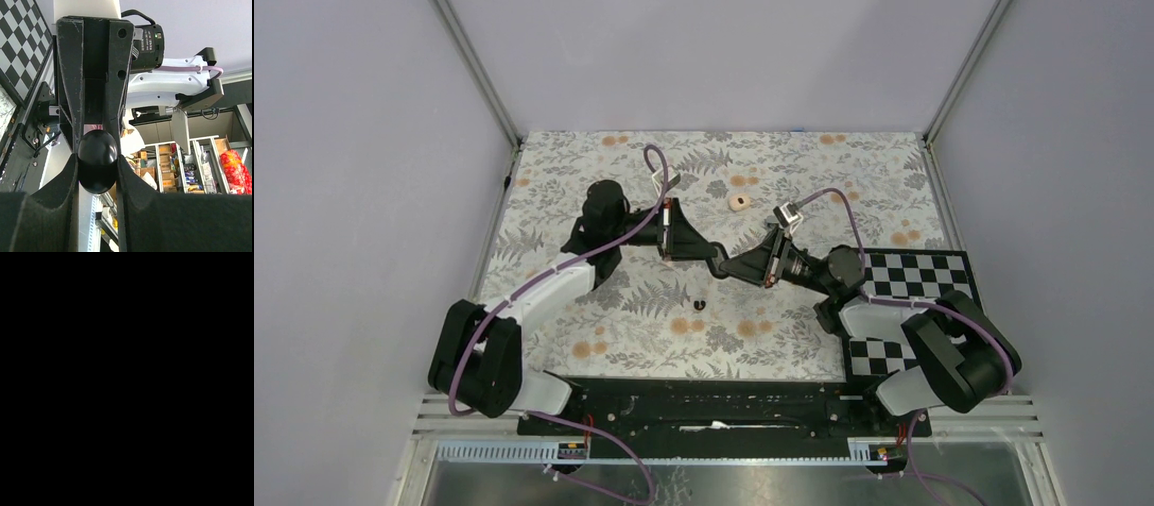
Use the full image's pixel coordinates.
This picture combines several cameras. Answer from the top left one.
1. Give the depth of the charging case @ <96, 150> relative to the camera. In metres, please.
~0.127 m
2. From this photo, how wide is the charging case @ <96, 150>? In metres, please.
~0.021 m
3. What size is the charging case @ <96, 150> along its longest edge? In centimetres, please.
~3.7 cm
